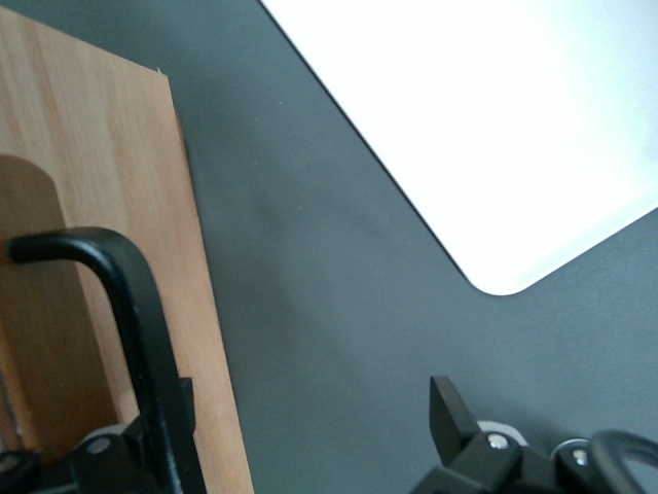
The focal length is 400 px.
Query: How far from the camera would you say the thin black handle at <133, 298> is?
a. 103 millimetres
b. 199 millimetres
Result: a
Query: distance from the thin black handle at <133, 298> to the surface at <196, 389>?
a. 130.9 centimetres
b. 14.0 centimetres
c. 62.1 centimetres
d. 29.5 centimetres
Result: b
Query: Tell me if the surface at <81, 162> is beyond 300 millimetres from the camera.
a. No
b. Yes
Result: a
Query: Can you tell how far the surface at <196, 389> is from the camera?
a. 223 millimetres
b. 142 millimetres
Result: a
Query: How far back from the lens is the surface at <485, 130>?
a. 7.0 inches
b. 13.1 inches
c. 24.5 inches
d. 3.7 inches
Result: b
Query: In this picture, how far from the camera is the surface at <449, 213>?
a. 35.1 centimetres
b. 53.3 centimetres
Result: a
